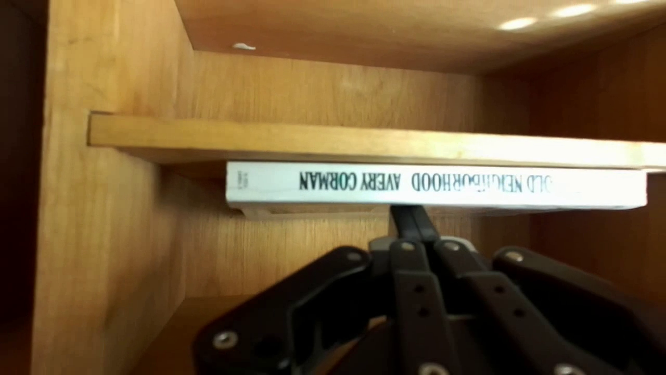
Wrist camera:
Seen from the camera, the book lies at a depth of 0.14 m.
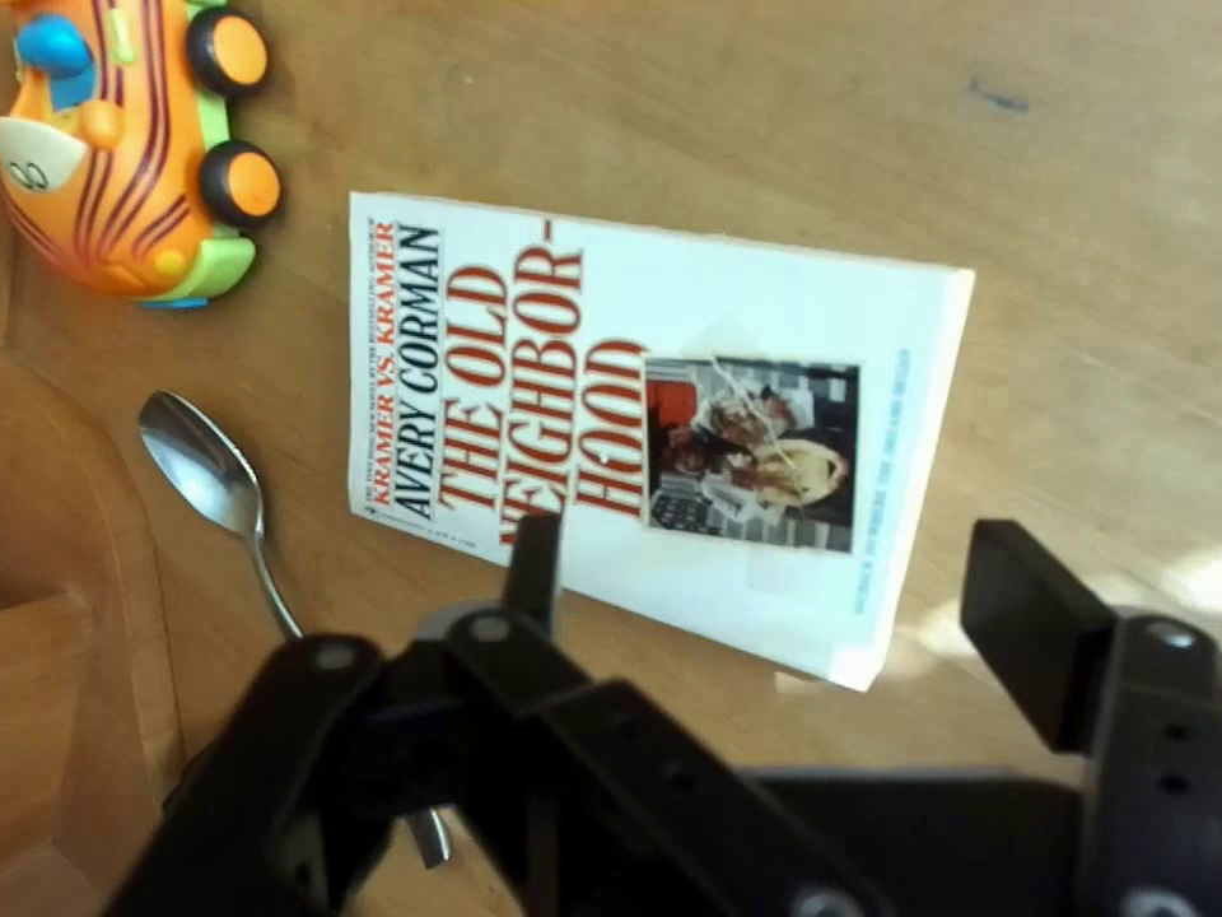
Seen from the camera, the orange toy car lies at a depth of 0.30 m.
